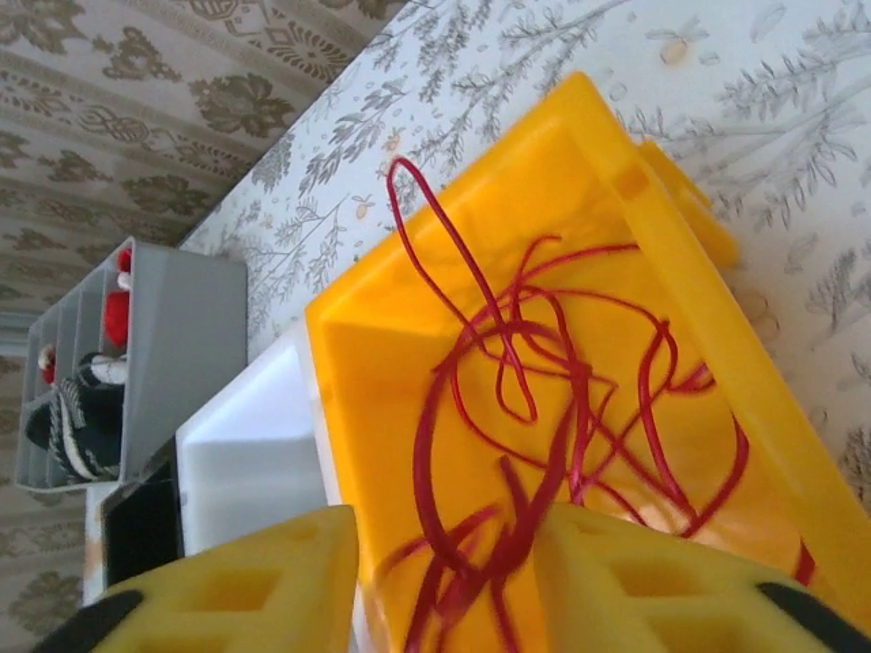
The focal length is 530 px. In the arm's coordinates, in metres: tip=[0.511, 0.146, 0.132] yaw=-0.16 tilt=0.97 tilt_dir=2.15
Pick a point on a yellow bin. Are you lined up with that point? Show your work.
Yellow bin: pixel (387, 354)
Where the gripper would land if lowered straight down: (679, 485)
Error right in the picture ≈ -0.083 m
Error up in the picture ≈ 0.047 m
Picture right, in the arm's axes = (cos(yaw), sin(yaw)) = (cos(-0.16), sin(-0.16)) = (0.987, -0.159)
Picture up, in the arm's axes = (-sin(yaw), cos(yaw)) = (0.159, 0.987)
Move = error right × picture right + error up × picture up = -0.083 × (0.987, -0.159) + 0.047 × (0.159, 0.987) = (-0.074, 0.060) m
New position = tip + move = (0.511, 0.146) + (-0.074, 0.060) = (0.437, 0.206) m
Distance to move = √((-0.074)² + 0.060²) = 0.095 m
Lined up (within 0.02 m)? 0.095 ≥ 0.02, so no
